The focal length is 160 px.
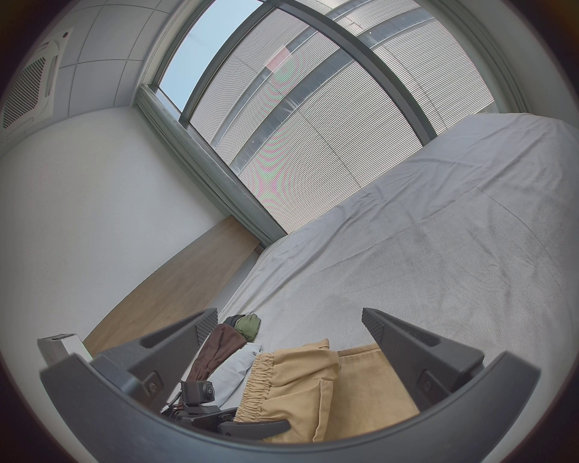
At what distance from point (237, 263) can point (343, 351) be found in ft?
3.66

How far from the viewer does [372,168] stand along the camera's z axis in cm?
98.0

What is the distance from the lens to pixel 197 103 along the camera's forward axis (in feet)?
3.73

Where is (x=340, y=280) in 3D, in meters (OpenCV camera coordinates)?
(0.148, 0.141, 0.426)

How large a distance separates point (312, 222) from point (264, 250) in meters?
0.54

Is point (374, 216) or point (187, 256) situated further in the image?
point (187, 256)

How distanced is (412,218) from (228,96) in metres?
1.58

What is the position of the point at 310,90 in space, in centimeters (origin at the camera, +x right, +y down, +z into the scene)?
(15.4, -98.7, 86.4)

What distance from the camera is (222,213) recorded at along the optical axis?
1451 mm

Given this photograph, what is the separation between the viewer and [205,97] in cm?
108.8

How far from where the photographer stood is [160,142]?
4.094 feet

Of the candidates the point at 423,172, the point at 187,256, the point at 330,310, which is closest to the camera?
the point at 330,310

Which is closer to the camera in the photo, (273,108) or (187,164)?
(273,108)

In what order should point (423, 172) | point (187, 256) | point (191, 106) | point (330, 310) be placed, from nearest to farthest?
point (330, 310)
point (423, 172)
point (187, 256)
point (191, 106)

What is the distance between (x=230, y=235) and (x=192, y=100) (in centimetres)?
139.1

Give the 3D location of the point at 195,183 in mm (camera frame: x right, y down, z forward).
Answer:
(-918, -469, 1366)

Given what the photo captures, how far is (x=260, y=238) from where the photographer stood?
146.0cm

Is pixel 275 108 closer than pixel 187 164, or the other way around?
pixel 275 108

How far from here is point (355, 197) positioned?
0.91 m

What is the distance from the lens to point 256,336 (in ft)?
1.54

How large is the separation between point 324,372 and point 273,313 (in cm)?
41.4

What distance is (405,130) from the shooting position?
2.573 feet

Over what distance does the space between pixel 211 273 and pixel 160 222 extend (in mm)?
560
